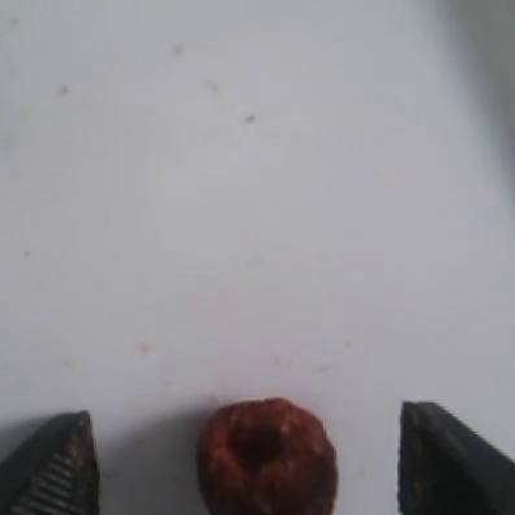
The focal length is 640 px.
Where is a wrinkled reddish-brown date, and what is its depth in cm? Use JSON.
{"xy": [266, 453], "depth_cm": 10.9}
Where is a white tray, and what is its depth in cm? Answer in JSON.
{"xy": [158, 211], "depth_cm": 11.5}
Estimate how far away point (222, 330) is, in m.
0.123
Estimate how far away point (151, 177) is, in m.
0.113
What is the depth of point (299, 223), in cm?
12.1
